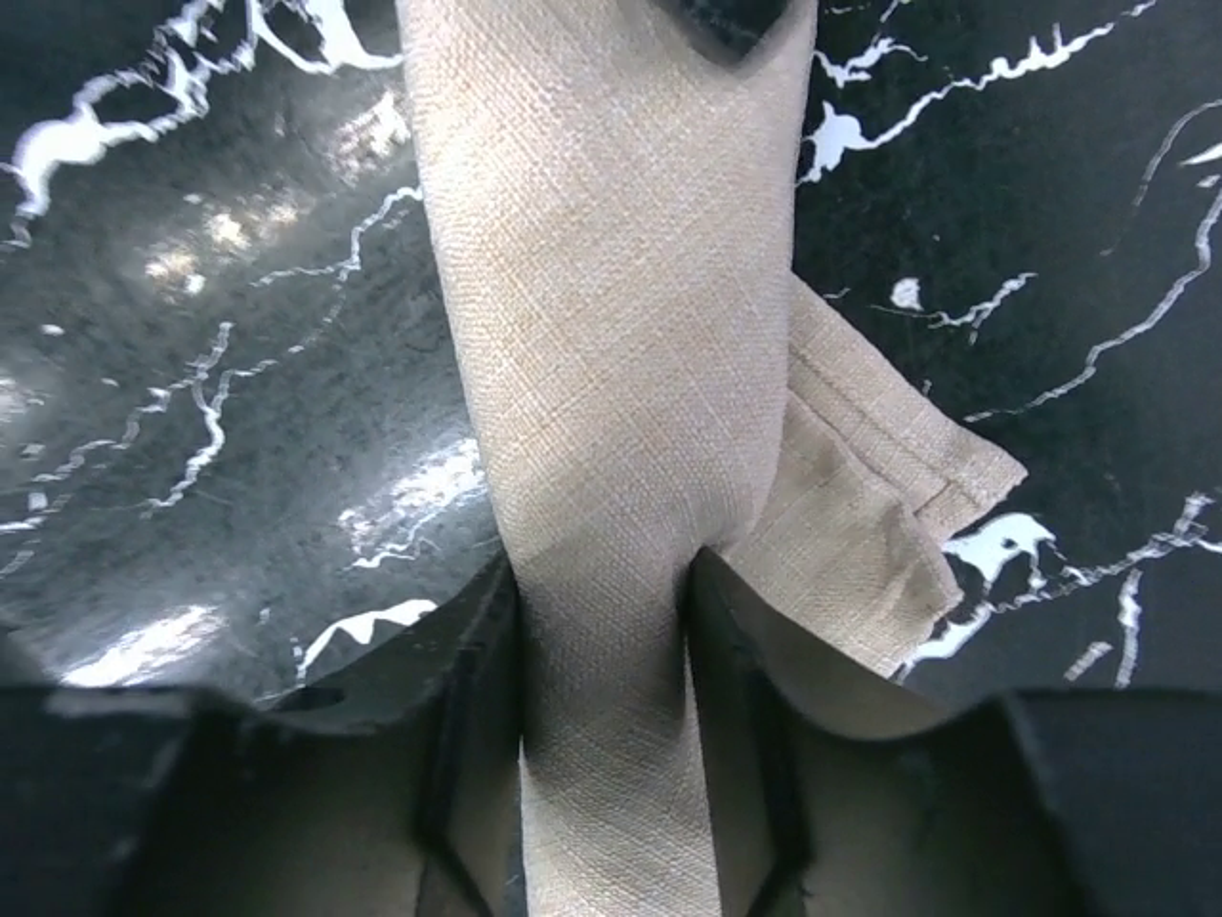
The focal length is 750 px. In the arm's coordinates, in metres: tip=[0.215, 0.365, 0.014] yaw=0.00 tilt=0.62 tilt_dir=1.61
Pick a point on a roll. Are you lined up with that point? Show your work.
Roll: at (611, 363)
Where the gripper would land, going straight down: (609, 564)
Offset right in the picture ~ 0.002 m
Offset up in the picture ~ 0.043 m
Picture right, in the arm's axes = (cos(yaw), sin(yaw)) = (cos(0.00), sin(0.00)) = (1.000, 0.000)
Picture up, in the arm's axes = (-sin(yaw), cos(yaw)) = (0.000, 1.000)
Move = offset right * picture right + offset up * picture up = 0.002 * (1.000, 0.000) + 0.043 * (0.000, 1.000) = (0.002, 0.043) m
Goal = tip + move = (0.215, 0.365) + (0.002, 0.043) = (0.217, 0.408) m
Distance to move = sqrt(0.002**2 + 0.043**2) = 0.043 m
Lined up (within 0.02 m)? 0.043 >= 0.02, so no
